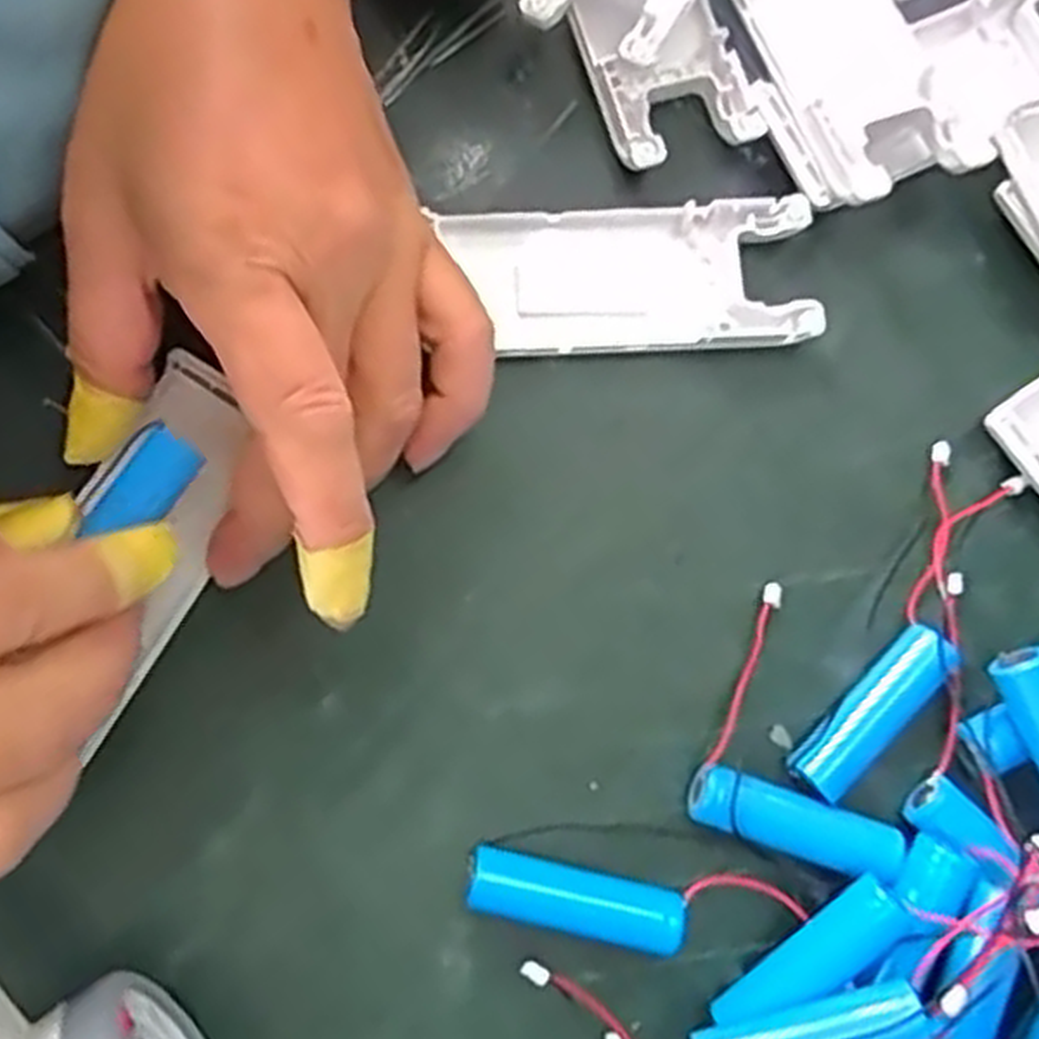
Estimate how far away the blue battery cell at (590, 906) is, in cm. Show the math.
Edges: (468, 874), (685, 928)
True size ≈ 5.4 cm
Apparent size = √((685 - 468)² + (928 - 874)²) = 224 px
Focal length ≈ 1090 px
Distance = focal length × true size / apparent size = 1090 × 5.4 / 224 = 26.3 cm
